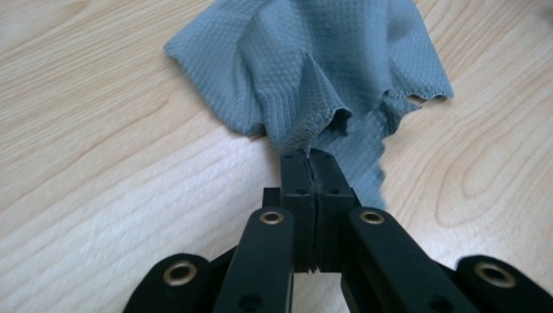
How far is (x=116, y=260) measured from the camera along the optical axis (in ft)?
0.352

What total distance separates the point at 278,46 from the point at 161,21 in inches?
3.42

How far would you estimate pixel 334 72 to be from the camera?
0.136 m

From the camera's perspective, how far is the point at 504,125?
0.154m

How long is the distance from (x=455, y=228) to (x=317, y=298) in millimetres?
69

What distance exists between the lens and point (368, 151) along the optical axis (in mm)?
123

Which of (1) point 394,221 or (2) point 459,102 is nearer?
(1) point 394,221

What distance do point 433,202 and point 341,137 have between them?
0.173 ft

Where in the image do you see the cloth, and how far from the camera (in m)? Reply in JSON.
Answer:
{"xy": [326, 59], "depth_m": 0.139}

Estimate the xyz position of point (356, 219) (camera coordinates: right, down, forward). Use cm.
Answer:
(2.0, 1.6, 7.0)

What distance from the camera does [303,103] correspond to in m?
0.117

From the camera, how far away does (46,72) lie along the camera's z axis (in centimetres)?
14.5

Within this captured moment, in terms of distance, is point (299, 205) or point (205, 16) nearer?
point (299, 205)

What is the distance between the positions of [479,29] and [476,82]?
0.052m

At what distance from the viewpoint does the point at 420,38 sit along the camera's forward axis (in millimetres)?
169

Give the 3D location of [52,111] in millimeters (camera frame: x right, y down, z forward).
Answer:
(-107, -22, 135)

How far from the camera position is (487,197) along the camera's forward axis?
13.3 cm

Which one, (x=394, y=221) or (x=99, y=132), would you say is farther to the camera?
(x=99, y=132)
